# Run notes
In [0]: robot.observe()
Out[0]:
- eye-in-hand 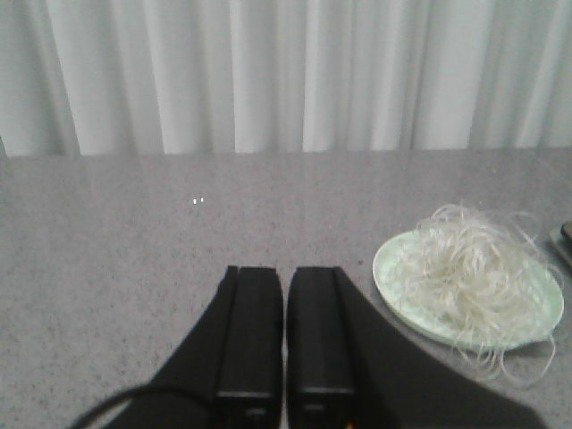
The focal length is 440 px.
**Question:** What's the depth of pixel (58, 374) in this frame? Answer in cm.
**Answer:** Approx. 39.0 cm.

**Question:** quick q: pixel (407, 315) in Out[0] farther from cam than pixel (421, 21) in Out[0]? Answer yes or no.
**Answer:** No.

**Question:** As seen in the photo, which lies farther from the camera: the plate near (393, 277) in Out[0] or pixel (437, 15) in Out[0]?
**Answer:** Pixel (437, 15) in Out[0].

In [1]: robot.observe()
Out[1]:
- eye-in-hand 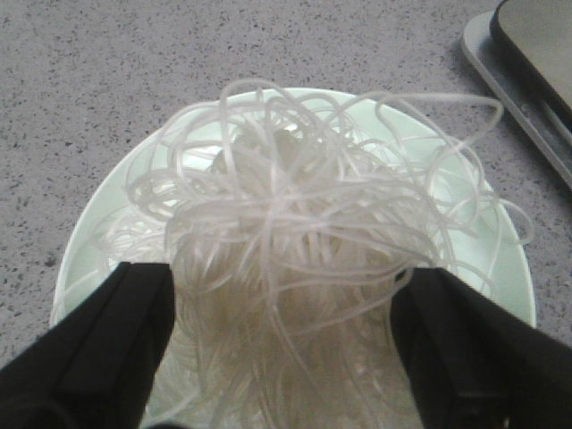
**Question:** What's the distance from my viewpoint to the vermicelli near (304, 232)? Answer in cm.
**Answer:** Approx. 12.0 cm.

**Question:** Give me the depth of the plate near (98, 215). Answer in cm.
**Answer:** Approx. 18.8 cm.

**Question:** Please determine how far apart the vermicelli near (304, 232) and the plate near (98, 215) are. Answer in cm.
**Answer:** Approx. 10.9 cm.

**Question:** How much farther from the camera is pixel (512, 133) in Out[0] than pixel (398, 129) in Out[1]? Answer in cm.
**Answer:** 61.8 cm.

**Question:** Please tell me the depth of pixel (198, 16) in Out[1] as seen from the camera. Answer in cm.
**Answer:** Approx. 27.3 cm.

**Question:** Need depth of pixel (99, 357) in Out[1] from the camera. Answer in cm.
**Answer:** Approx. 7.6 cm.

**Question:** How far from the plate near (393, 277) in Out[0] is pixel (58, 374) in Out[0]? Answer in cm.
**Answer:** Approx. 33.8 cm.

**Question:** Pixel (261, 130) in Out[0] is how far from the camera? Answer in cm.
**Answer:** Approx. 79.9 cm.

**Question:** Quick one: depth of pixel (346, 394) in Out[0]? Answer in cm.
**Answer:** Approx. 7.5 cm.

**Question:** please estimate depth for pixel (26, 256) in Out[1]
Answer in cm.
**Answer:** Approx. 20.0 cm.

